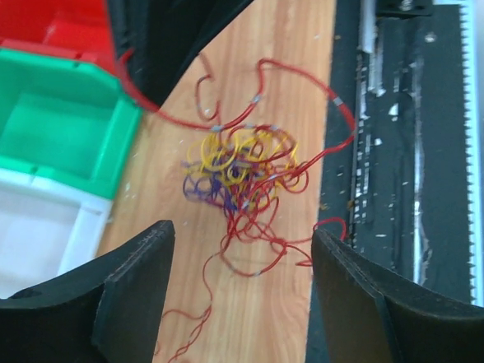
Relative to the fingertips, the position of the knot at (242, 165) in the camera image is higher.
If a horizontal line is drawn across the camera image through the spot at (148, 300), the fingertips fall above it.
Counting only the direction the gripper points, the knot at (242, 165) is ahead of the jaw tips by 0.19 metres.
